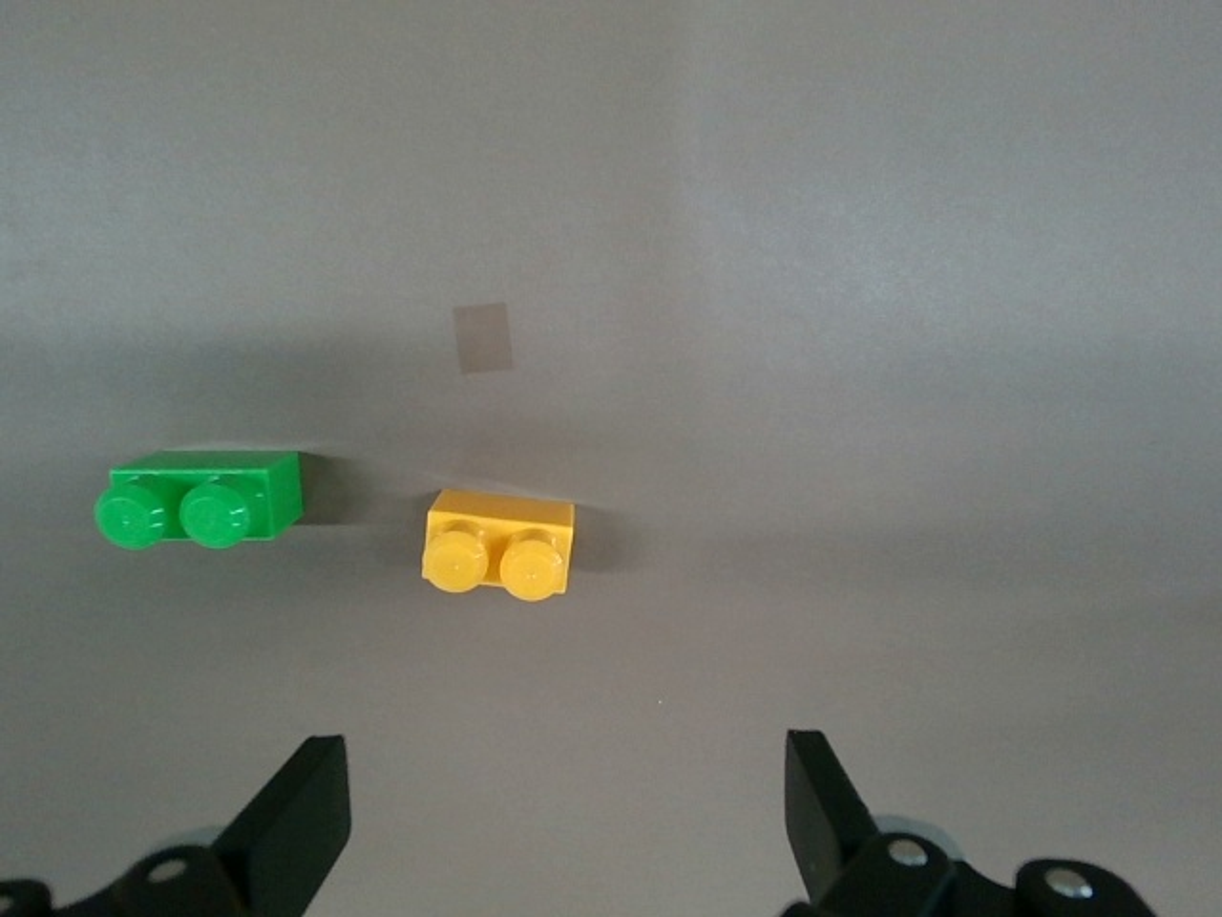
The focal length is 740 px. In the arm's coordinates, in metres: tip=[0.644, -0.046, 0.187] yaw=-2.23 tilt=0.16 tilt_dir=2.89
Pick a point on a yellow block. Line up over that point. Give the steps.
Yellow block: pixel (485, 539)
Spot straight below the gripper: (569, 525)
Error right in the picture ≈ -0.036 m
Error up in the picture ≈ -0.003 m
Picture right, in the arm's axes = (cos(yaw), sin(yaw)) = (cos(-2.23), sin(-2.23)) = (-0.612, -0.790)
Picture up, in the arm's axes = (-sin(yaw), cos(yaw)) = (0.790, -0.612)
Move = error right × picture right + error up × picture up = -0.036 × (-0.612, -0.790) + (-0.003) × (0.790, -0.612) = (0.020, 0.030) m
Goal = tip + move = (0.644, -0.046) + (0.020, 0.030) = (0.664, -0.016) m
Distance to move = √(0.020² + 0.030²) = 0.036 m
Lined up before moving (within 0.02 m)? 0.036 ≥ 0.02, so no
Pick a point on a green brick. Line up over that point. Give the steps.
Green brick: pixel (205, 497)
Spot straight below the gripper: (569, 525)
Error right in the picture ≈ -0.140 m
Error up in the picture ≈ 0.024 m
Picture right, in the arm's axes = (cos(yaw), sin(yaw)) = (cos(-2.23), sin(-2.23)) = (-0.612, -0.790)
Picture up, in the arm's axes = (-sin(yaw), cos(yaw)) = (0.790, -0.612)
Move = error right × picture right + error up × picture up = -0.140 × (-0.612, -0.790) + 0.024 × (0.790, -0.612) = (0.105, 0.096) m
Goal = tip + move = (0.644, -0.046) + (0.105, 0.096) = (0.749, 0.050) m
Distance to move = √(0.105² + 0.096²) = 0.142 m
Lined up before moving (within 0.02 m)? 0.142 ≥ 0.02, so no
